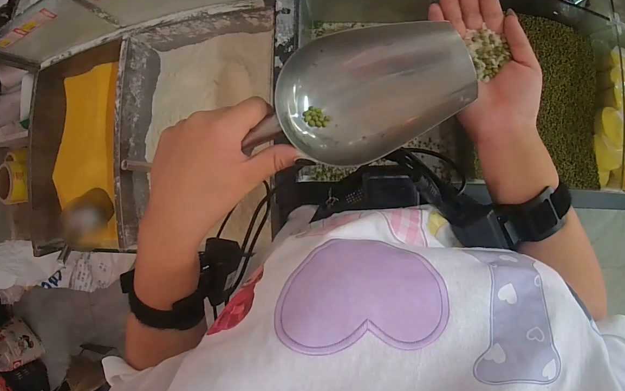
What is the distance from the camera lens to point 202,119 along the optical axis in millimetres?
208

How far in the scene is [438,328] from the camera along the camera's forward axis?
0.452 ft

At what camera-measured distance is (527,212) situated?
0.707 feet

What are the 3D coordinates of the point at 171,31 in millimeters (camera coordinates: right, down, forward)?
(-262, -304, 521)

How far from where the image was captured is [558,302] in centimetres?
13.5

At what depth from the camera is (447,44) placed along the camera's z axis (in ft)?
0.73

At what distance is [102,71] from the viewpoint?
64.5 cm

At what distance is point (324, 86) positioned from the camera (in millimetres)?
255

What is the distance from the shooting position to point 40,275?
103.7 cm

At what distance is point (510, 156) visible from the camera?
0.22 metres
